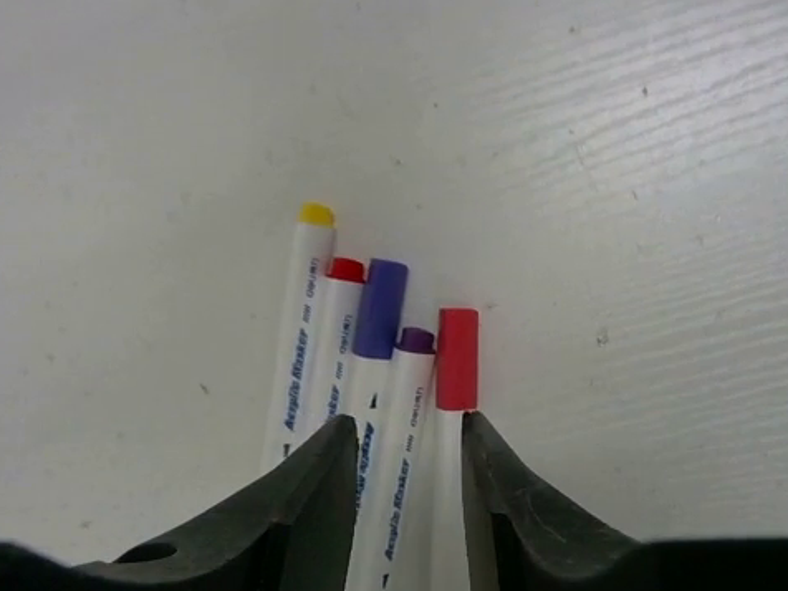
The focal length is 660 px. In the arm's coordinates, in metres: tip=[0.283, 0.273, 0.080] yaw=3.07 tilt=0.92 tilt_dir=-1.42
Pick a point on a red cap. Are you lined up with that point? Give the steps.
Red cap: pixel (459, 321)
Where the gripper would land if lowered vertically: (462, 408)
Offset right in the image ≈ -0.001 m
Offset up in the image ≈ 0.026 m
Image right, in the arm's axes = (cos(yaw), sin(yaw)) = (cos(3.07), sin(3.07)) = (-0.997, 0.072)
Image up, in the arm's axes = (-sin(yaw), cos(yaw)) = (-0.072, -0.997)
Move = offset right * image right + offset up * image up = -0.001 * (-0.997, 0.072) + 0.026 * (-0.072, -0.997) = (-0.001, -0.026) m
New position = tip + move = (0.283, 0.273) + (-0.001, -0.026) = (0.282, 0.247) m
Length of the move = sqrt((-0.001)^2 + (-0.026)^2) = 0.026 m
Lined up (within 0.02 m)? 0.026 >= 0.02, so no
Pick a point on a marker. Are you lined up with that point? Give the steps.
Marker: pixel (379, 528)
Where the gripper would land if lowered vertically: (462, 408)
Offset right in the image ≈ -0.028 m
Offset up in the image ≈ -0.038 m
Image right, in the arm's axes = (cos(yaw), sin(yaw)) = (cos(3.07), sin(3.07)) = (-0.997, 0.072)
Image up, in the arm's axes = (-sin(yaw), cos(yaw)) = (-0.072, -0.997)
Move = offset right * image right + offset up * image up = -0.028 * (-0.997, 0.072) + (-0.038) * (-0.072, -0.997) = (0.031, 0.036) m
New position = tip + move = (0.283, 0.273) + (0.031, 0.036) = (0.314, 0.309) m
Length of the move = sqrt(0.031^2 + 0.036^2) = 0.048 m
Lined up (within 0.02 m)? 0.048 >= 0.02, so no
